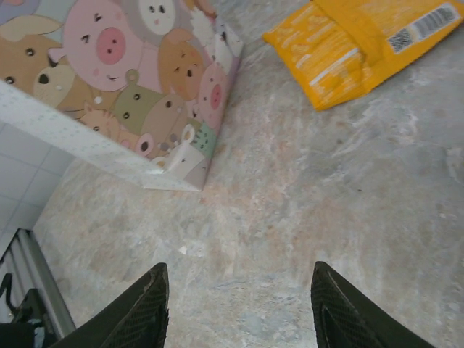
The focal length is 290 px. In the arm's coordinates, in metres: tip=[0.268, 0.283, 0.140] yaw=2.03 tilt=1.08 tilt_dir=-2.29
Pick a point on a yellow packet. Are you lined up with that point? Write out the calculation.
Yellow packet: at (341, 47)
Spot straight below the gripper: (356, 302)
Error right in the image ≈ 0.034 m, ignoring height (the point only appears left of the landing spot because of the viewpoint)
Error up in the image ≈ 0.198 m
Image right, in the arm's axes = (cos(yaw), sin(yaw)) = (cos(2.03), sin(2.03)) = (-0.443, 0.896)
Image up, in the arm's axes = (-sin(yaw), cos(yaw)) = (-0.896, -0.443)
Move = error right × image right + error up × image up = 0.034 × (-0.443, 0.896) + 0.198 × (-0.896, -0.443) = (-0.192, -0.057) m
Target = tip + move = (0.268, 0.283) + (-0.192, -0.057) = (0.076, 0.226) m
Distance to move = √((-0.192)² + (-0.057)²) = 0.200 m
Lined up (within 0.02 m)? 0.200 ≥ 0.02, so no
